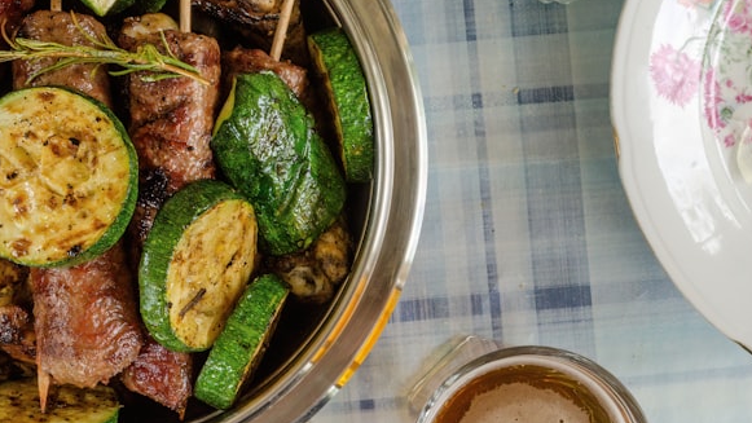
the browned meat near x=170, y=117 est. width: 0.027m
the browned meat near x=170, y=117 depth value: 0.475m
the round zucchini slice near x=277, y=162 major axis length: 0.058m
